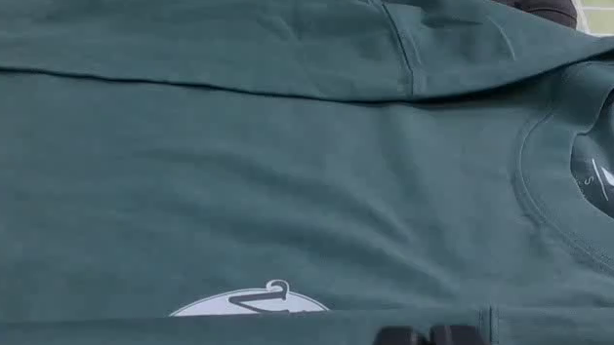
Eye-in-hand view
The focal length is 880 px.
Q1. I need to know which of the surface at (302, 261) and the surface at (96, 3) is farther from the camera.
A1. the surface at (96, 3)

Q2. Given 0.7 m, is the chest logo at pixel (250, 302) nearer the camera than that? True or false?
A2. true

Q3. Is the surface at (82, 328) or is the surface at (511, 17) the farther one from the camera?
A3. the surface at (511, 17)

